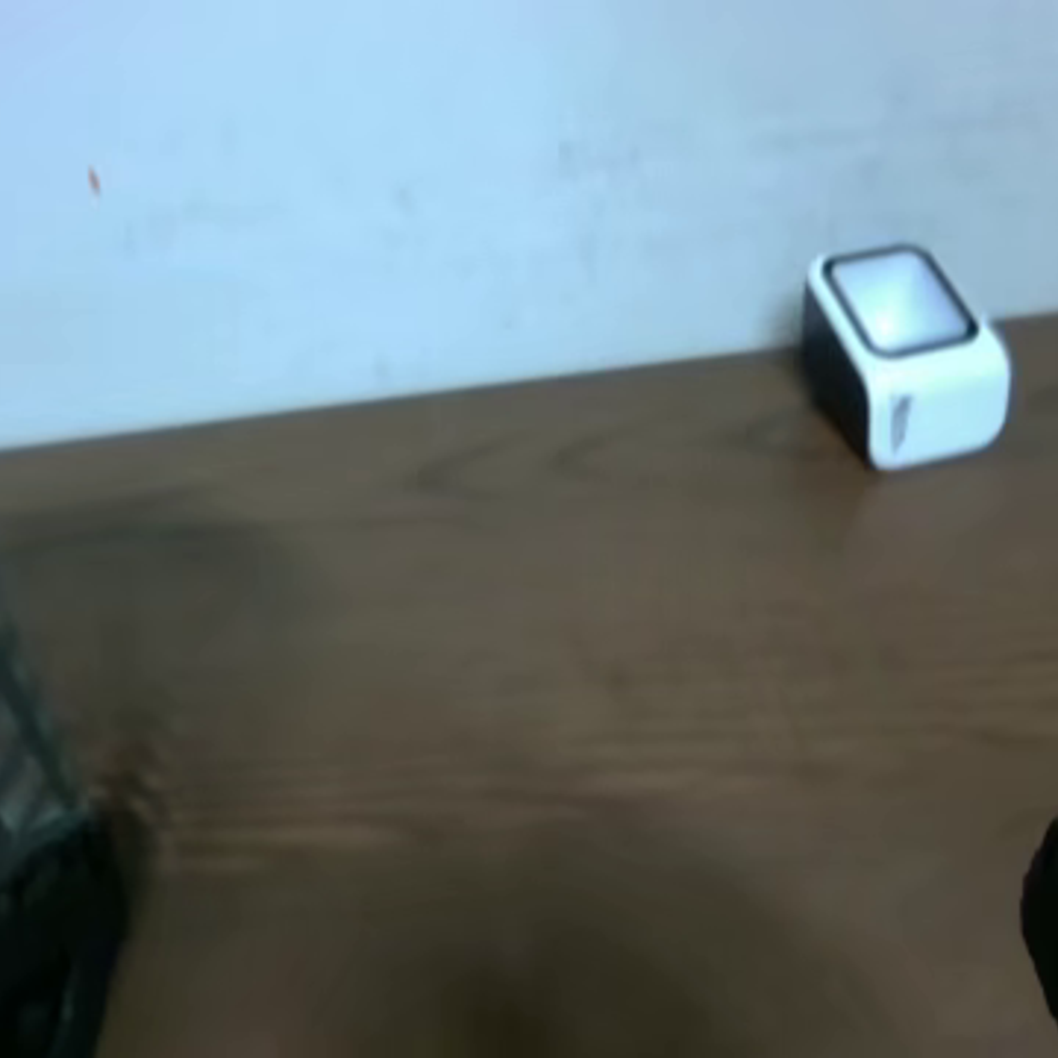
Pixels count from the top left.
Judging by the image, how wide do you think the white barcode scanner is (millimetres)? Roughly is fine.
~111 mm
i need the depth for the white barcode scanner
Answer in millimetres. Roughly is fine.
~535 mm
